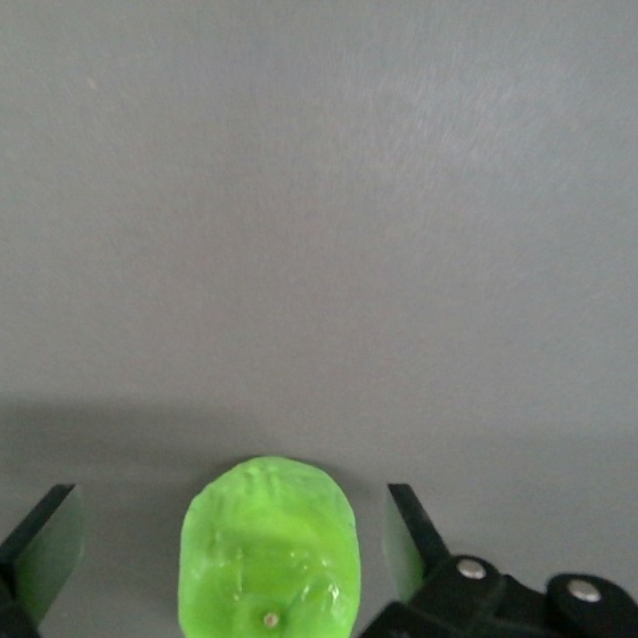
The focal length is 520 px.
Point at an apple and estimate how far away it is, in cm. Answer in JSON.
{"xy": [270, 541], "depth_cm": 17.1}
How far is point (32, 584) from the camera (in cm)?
12.0
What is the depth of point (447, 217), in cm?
22.8
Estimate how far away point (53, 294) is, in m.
0.233
